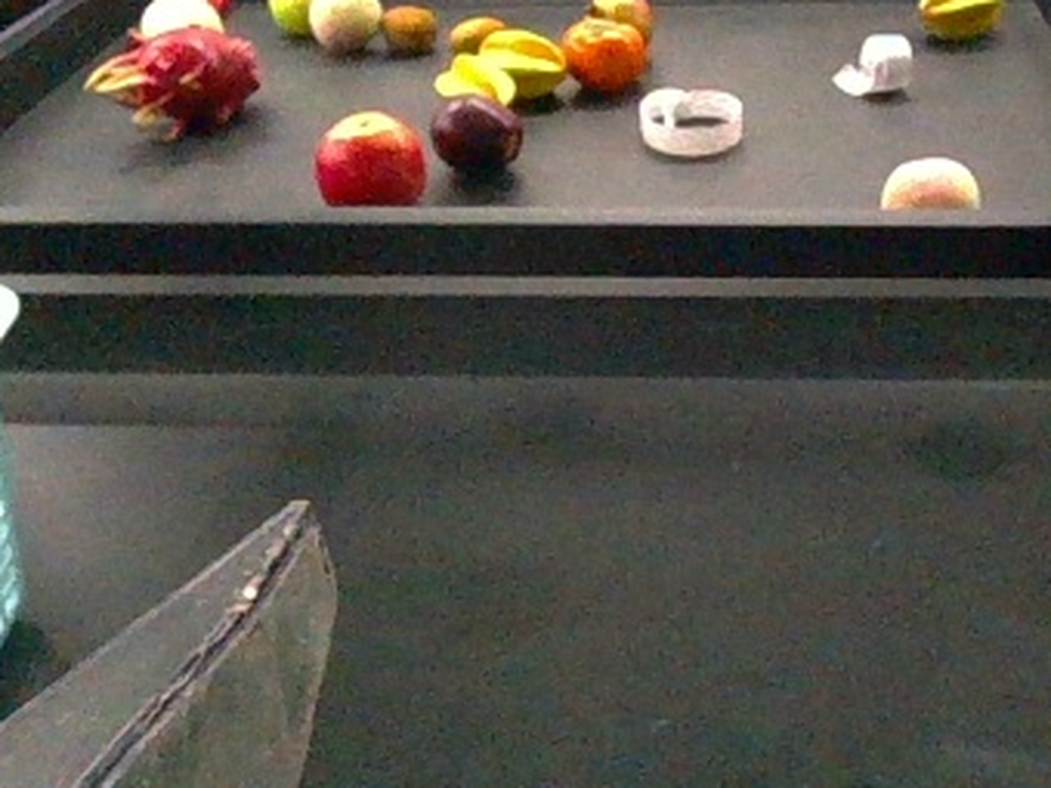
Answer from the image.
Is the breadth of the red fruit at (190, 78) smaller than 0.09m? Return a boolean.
false
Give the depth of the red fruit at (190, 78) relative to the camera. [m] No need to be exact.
1.3m
